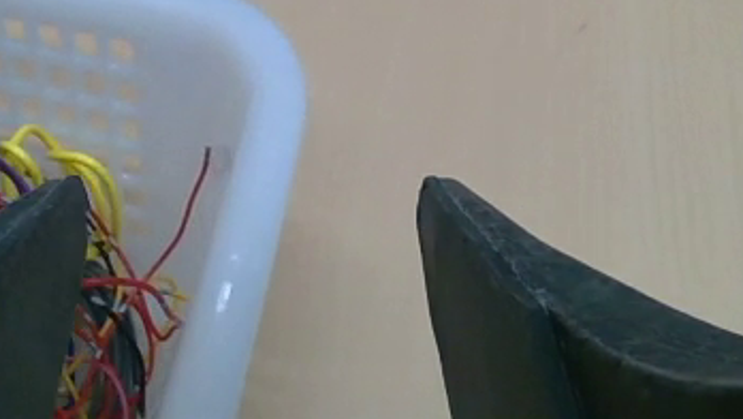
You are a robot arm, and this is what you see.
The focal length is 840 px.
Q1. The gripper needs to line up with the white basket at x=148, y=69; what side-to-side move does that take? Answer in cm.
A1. left 3.0 cm

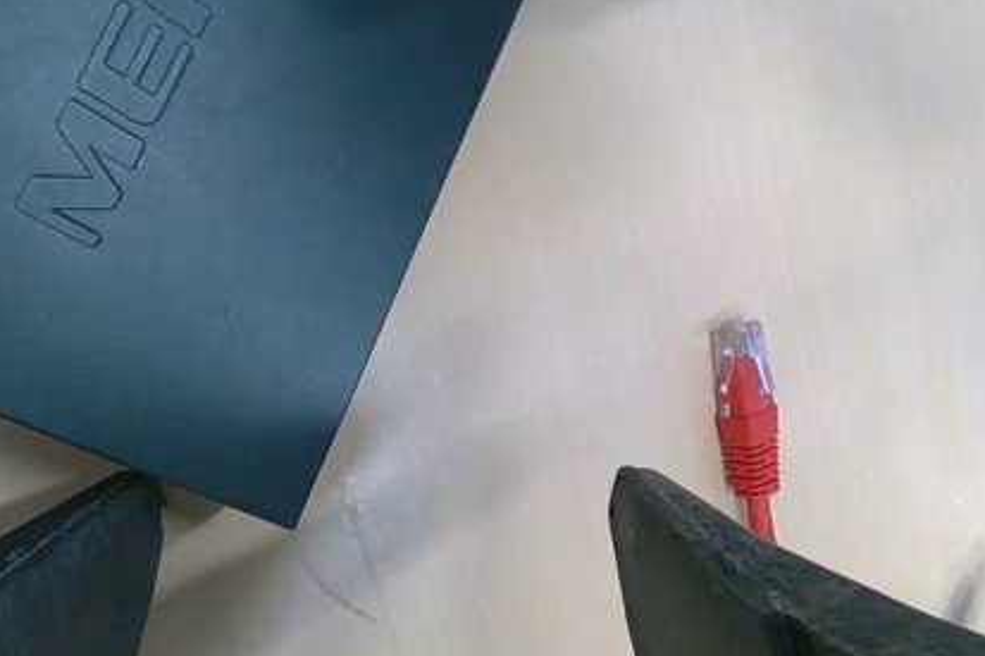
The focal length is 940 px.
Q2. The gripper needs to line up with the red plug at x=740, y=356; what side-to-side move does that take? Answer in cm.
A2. right 8.3 cm

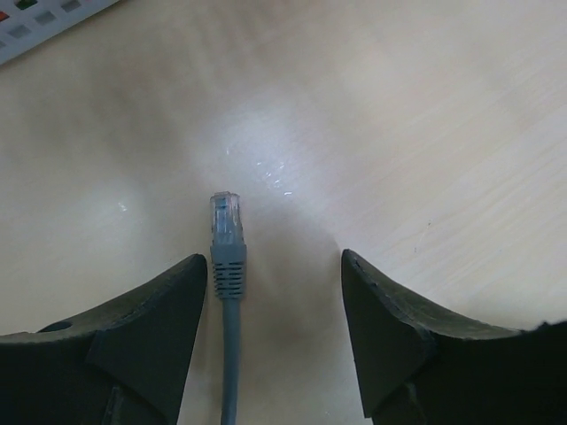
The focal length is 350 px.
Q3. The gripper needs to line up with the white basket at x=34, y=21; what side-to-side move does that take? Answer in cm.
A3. left 9.2 cm

